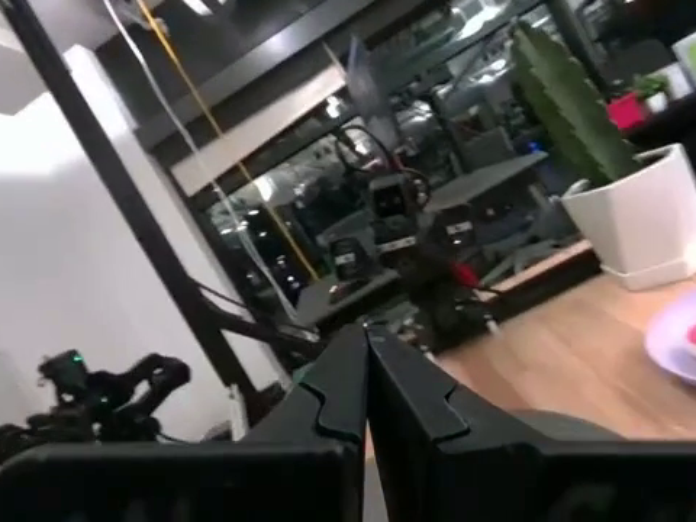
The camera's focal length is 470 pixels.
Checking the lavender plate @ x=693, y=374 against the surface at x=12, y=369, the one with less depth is the lavender plate @ x=693, y=374.
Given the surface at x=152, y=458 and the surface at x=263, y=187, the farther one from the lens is the surface at x=263, y=187.
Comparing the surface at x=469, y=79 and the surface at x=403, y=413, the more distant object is the surface at x=469, y=79.
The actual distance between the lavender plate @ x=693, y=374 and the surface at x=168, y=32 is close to 4.26 meters.
